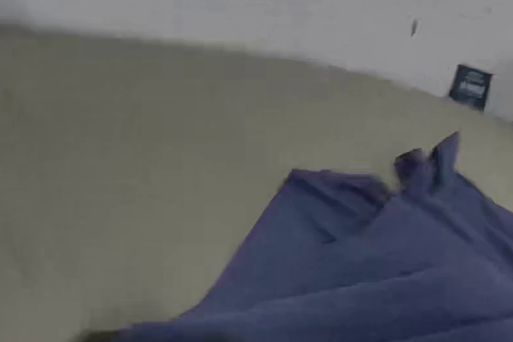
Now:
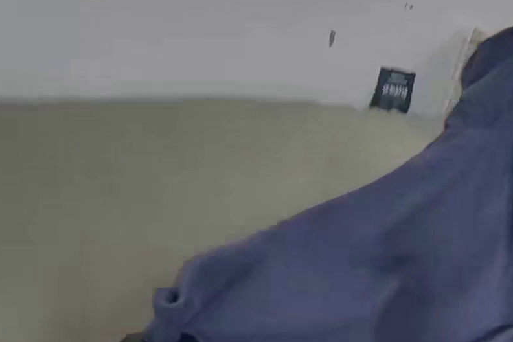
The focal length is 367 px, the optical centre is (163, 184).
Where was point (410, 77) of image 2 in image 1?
[487, 77]
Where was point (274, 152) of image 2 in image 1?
[351, 101]
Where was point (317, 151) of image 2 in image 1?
[388, 109]
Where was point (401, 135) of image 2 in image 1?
[470, 121]
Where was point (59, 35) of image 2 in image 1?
out of view
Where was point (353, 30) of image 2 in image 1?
[433, 23]
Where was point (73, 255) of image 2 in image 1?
[174, 119]
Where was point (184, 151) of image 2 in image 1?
[273, 85]
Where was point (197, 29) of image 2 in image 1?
[294, 1]
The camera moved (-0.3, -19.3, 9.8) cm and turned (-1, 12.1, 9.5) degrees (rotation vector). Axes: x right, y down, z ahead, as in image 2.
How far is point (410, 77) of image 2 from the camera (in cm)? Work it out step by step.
Same point in image 1: (487, 77)
Lens distortion: too large to triangulate
Depth ≈ 104.8 cm
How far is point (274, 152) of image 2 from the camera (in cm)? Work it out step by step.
Same point in image 1: (351, 101)
Lens distortion: too large to triangulate
Depth ≈ 72.2 cm
